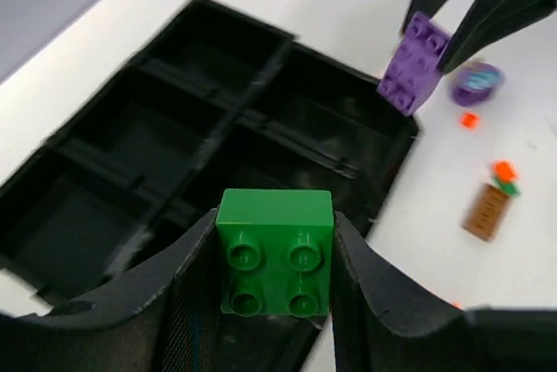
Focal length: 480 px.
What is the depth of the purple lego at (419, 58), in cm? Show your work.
Actual size ≈ 6.1 cm
Opposite edges: (396, 108), (436, 26)
Size in the image = √((436 - 396)² + (108 - 26)²) = 91 px
Distance from the camera = focal length · actual size / size in the image = 480 · 6.1 / 91 = 32.2 cm
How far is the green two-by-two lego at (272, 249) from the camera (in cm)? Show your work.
Actual size ≈ 3.6 cm
Opposite edges: (268, 315), (277, 190)
Size in the image = √((277 - 268)² + (315 - 190)²) = 125 px
Distance from the camera = focal length · actual size / size in the image = 480 · 3.6 / 125 = 13.8 cm
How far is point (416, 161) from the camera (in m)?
0.567
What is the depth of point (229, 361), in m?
0.437
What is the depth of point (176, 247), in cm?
11.1
